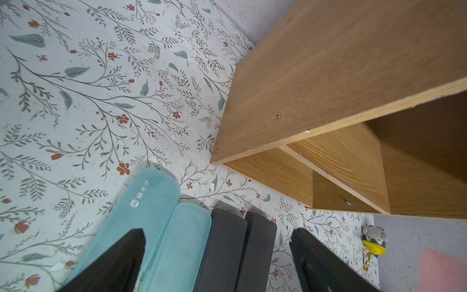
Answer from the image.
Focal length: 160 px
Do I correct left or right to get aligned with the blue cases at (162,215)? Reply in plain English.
The blue cases at (162,215)? left.

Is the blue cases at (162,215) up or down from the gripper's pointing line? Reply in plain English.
Shift down.

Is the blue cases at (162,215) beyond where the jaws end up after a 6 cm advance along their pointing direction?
Yes

